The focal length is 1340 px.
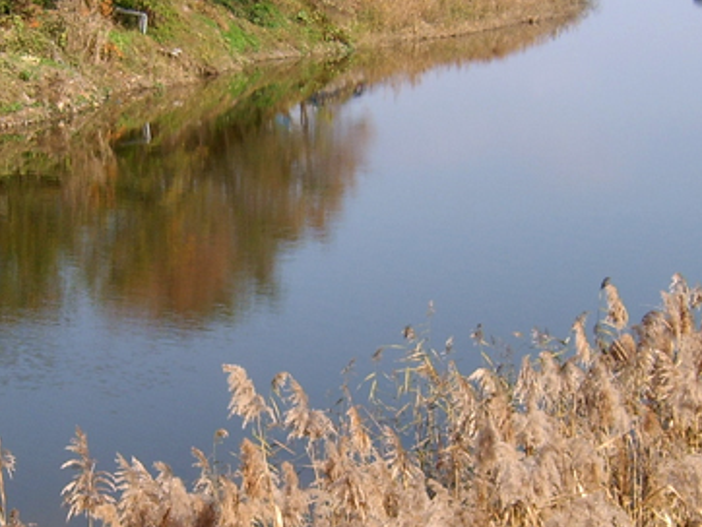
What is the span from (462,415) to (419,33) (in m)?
37.5

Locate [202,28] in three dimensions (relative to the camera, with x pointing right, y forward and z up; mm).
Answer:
(-3700, 33251, 5884)

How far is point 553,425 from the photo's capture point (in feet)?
17.5

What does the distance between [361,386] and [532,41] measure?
108 ft

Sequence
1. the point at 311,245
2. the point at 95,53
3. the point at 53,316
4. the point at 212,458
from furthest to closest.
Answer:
the point at 95,53, the point at 311,245, the point at 53,316, the point at 212,458

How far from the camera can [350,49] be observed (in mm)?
38864

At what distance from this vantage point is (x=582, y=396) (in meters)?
6.59

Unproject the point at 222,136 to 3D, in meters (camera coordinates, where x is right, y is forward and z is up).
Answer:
(-2.18, 22.56, 2.15)

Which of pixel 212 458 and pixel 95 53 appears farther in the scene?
pixel 95 53

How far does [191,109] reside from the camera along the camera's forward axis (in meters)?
26.0

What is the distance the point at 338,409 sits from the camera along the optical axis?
8.87 m

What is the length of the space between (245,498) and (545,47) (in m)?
35.7

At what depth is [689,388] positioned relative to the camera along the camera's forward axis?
5.72 m

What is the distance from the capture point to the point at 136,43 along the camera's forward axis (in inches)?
1156

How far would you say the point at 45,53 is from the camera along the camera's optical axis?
84.8ft

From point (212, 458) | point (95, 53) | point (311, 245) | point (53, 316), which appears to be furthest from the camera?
point (95, 53)

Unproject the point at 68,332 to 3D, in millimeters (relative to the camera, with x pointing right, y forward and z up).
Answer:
(-2301, 10776, -562)

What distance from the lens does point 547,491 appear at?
4487 mm

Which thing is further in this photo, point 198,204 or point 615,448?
point 198,204

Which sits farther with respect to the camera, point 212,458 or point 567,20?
point 567,20

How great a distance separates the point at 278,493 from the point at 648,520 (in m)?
1.69

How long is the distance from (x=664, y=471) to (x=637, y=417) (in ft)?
5.15

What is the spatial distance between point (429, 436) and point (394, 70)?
26.1m
